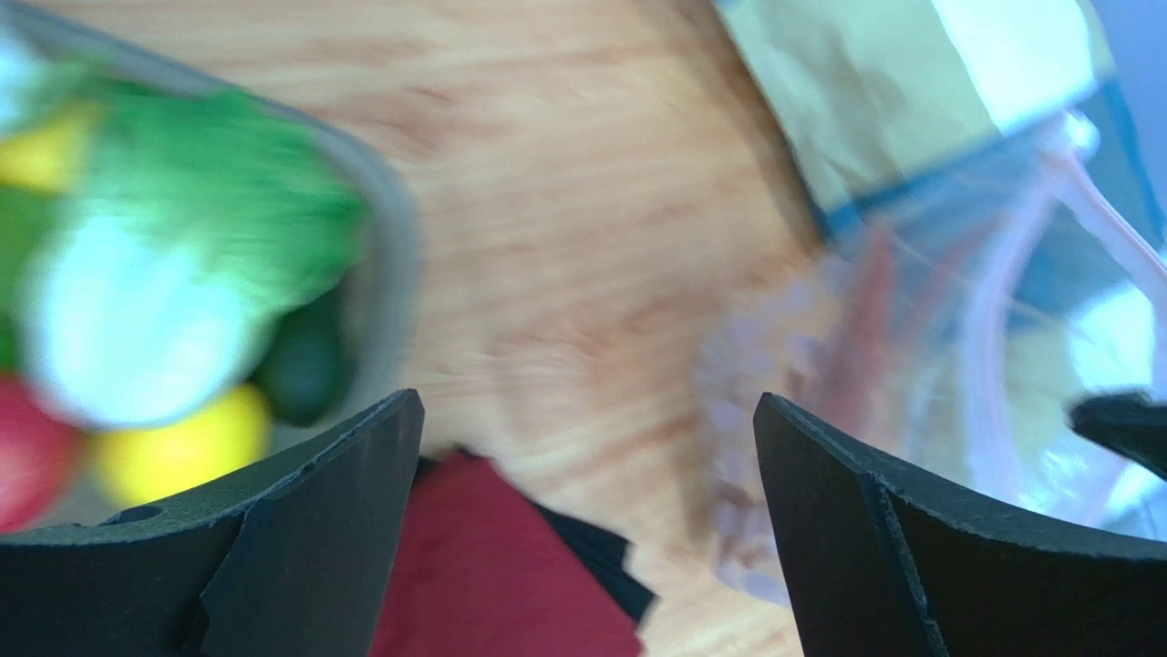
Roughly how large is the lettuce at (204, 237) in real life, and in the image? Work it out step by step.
True size: about 17.3 cm
Endpoints: (131, 425), (257, 102)
Size in the image = sqrt((257 - 131)^2 + (425 - 102)^2) = 347 px
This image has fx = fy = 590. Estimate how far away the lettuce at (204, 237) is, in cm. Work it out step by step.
Distance from the camera = focal length * true size / size in the image = 590 * 17.3 / 347 = 29.4 cm
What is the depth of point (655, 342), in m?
0.50
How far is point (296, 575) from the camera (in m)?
0.09
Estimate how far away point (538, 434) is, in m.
0.45
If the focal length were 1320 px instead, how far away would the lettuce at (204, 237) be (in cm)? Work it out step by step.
Distance from the camera = focal length * true size / size in the image = 1320 * 17.3 / 347 = 65.8 cm
